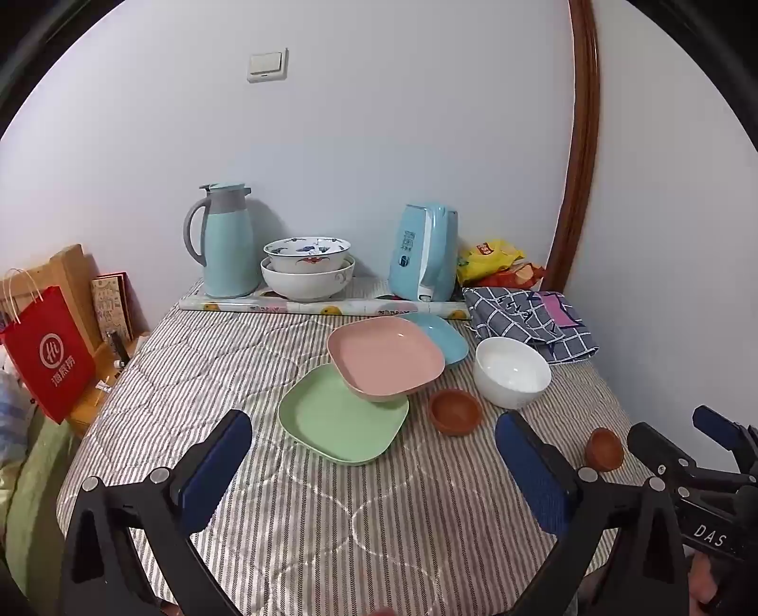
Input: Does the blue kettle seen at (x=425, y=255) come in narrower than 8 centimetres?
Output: No
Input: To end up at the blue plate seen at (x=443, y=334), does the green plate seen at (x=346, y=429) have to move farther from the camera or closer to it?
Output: Farther
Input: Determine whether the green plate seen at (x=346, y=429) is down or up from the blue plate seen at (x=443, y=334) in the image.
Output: Down
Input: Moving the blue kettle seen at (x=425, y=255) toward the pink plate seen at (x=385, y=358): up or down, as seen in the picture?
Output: Down
